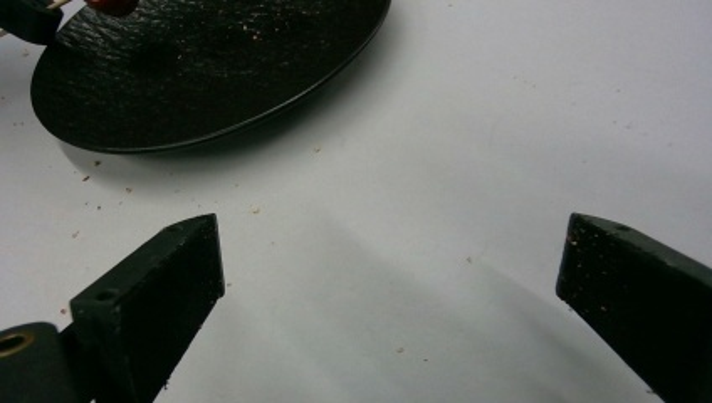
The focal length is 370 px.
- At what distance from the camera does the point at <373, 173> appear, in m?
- 0.154 metres
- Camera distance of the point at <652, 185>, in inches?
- 5.1 inches
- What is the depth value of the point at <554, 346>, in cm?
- 10.7 centimetres
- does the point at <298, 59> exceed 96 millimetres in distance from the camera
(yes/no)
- Yes
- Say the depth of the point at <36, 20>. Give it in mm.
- 209 millimetres
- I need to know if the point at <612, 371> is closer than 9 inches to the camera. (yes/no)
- Yes
